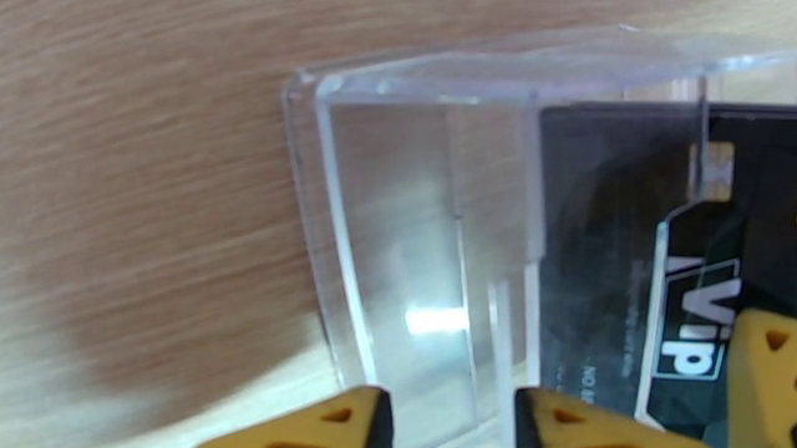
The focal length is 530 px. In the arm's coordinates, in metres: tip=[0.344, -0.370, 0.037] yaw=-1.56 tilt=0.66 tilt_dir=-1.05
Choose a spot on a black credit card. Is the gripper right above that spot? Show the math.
Black credit card: at (636, 314)
Going straight down, the gripper lands at: (383, 346)
Gap right in the image: about 0.037 m
Gap up in the image: about 0.014 m
Image right, in the arm's axes = (cos(yaw), sin(yaw)) = (cos(-1.56), sin(-1.56)) = (0.011, -1.000)
Image up, in the arm's axes = (-sin(yaw), cos(yaw)) = (1.000, 0.011)
Move = gap right * image right + gap up * image up = 0.037 * (0.011, -1.000) + 0.014 * (1.000, 0.011) = (0.014, -0.037) m
Target = tip + move = (0.344, -0.370) + (0.014, -0.037) = (0.358, -0.407) m
Length of the move = sqrt(0.014^2 + (-0.037)^2) = 0.040 m
Lined up (within 0.02 m)? 0.040 >= 0.02, so no
